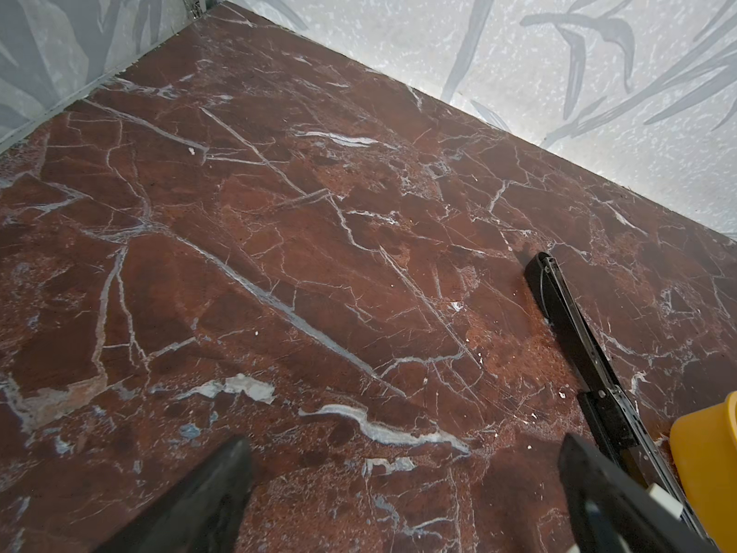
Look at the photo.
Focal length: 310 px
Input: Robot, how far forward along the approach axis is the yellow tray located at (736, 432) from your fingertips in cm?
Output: 10.7 cm
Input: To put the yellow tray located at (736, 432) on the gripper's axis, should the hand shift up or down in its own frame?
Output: down
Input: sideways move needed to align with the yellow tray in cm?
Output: 27.2 cm right
